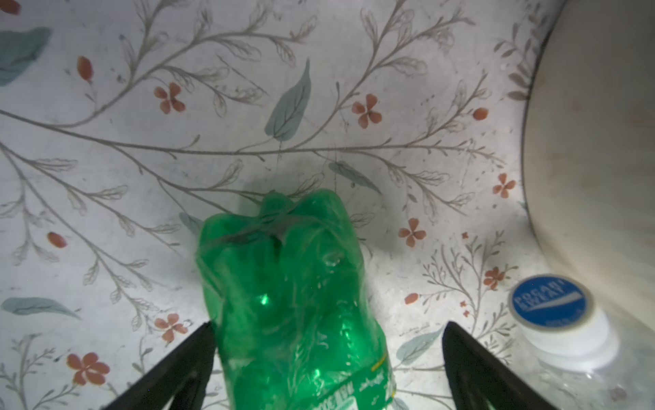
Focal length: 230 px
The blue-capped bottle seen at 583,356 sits 11 centimeters from the gripper's fingertips.
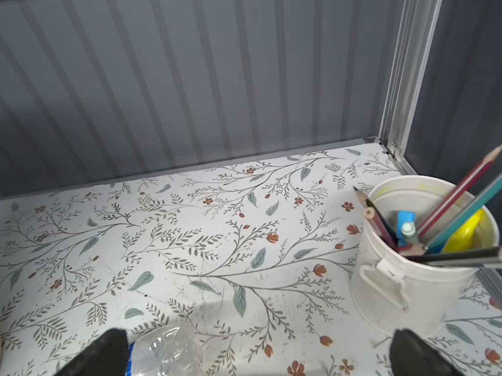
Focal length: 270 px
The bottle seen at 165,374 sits 16 centimeters from the gripper's fingertips.
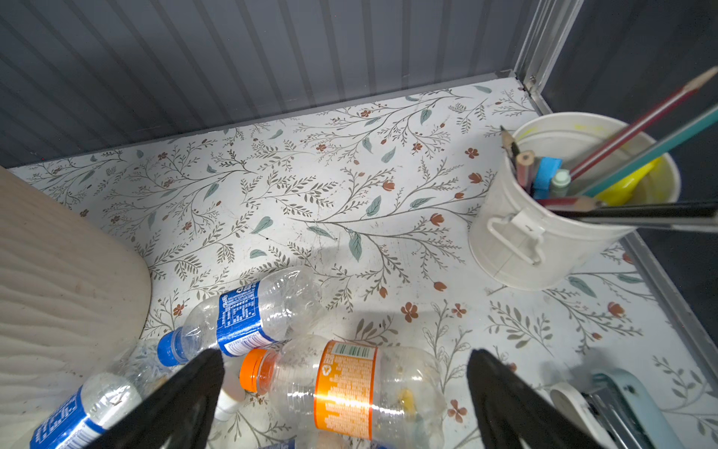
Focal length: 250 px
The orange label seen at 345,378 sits 10 centimeters from the gripper's fingertips.
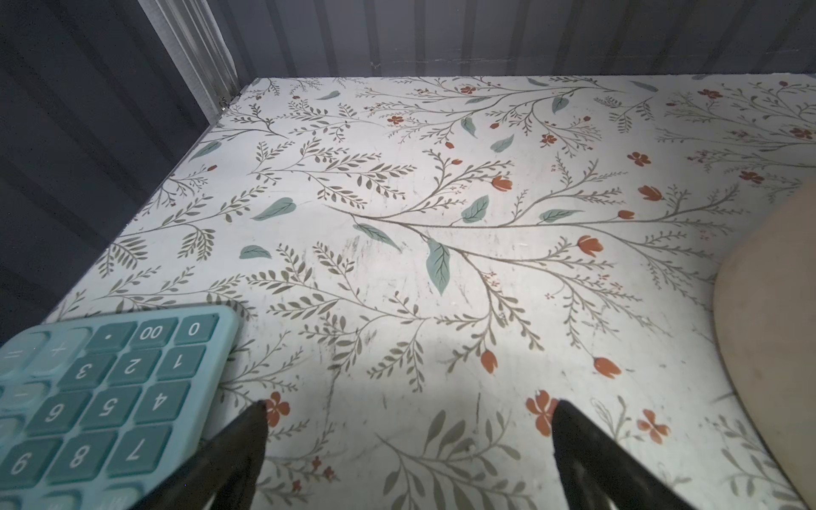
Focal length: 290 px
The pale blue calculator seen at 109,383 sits 14 centimeters from the gripper's fingertips.
